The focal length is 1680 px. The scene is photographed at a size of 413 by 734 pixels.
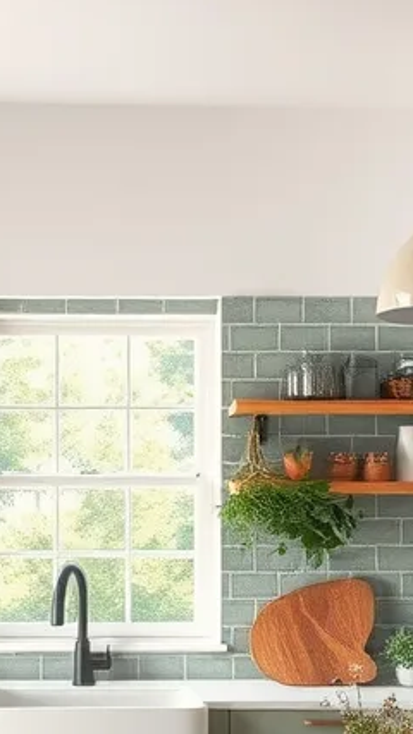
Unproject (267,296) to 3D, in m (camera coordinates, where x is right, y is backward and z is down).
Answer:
(0.22, -6.06, -0.25)

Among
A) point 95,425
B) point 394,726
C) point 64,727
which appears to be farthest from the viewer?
point 95,425

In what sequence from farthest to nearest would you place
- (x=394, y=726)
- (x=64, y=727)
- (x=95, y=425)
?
(x=95, y=425)
(x=64, y=727)
(x=394, y=726)

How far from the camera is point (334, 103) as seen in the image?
605cm

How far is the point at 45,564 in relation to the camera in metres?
6.09

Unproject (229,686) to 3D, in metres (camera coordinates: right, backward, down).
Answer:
(0.08, -5.78, 1.12)

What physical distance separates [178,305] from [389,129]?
98 centimetres

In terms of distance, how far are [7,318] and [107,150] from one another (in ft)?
2.29

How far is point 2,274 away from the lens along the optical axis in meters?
5.98

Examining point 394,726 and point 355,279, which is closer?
point 394,726

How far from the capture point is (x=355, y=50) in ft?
17.6

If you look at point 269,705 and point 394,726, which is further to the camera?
point 269,705

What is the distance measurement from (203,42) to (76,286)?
111cm

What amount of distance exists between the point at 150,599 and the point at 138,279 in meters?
1.16

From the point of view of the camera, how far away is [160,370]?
6185mm

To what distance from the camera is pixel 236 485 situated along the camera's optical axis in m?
5.92

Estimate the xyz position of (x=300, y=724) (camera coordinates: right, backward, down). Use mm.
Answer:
(309, -5416, 1170)

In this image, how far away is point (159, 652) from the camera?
5.95m

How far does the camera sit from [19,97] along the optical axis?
5.91 m

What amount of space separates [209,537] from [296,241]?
111 centimetres

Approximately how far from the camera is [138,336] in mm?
6181

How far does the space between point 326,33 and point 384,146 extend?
102 cm
